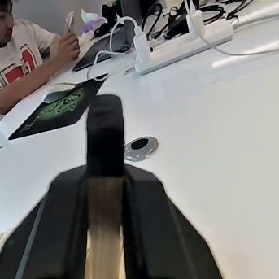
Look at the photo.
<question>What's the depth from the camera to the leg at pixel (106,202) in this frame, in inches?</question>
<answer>That's 3.3in.</answer>
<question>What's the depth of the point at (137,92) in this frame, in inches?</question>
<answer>That's 22.3in.</answer>
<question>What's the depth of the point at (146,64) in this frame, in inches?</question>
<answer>That's 24.8in.</answer>
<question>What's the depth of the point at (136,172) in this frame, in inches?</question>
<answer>That's 3.6in.</answer>
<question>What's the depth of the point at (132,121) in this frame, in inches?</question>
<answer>That's 18.2in.</answer>
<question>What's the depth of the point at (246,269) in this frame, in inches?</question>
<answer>That's 7.7in.</answer>
